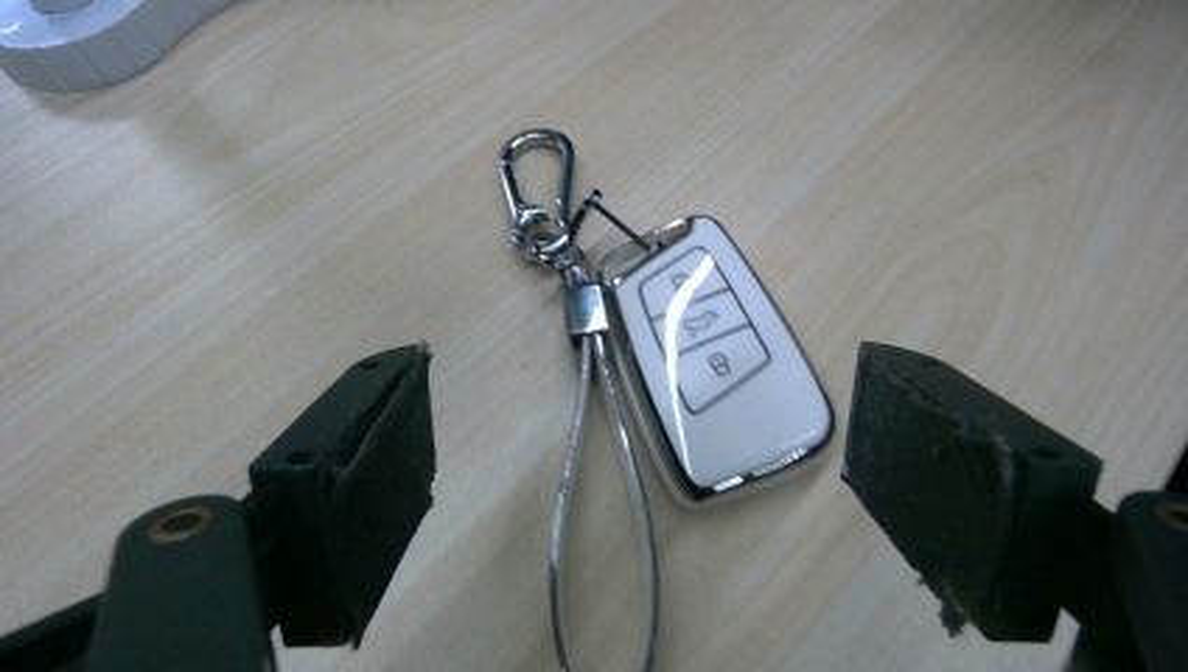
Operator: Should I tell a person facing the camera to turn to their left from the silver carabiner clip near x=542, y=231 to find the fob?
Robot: Yes
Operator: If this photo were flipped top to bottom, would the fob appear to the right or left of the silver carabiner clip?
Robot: Right
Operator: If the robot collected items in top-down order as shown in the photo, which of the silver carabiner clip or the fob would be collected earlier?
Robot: The silver carabiner clip
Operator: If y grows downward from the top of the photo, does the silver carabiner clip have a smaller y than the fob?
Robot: Yes
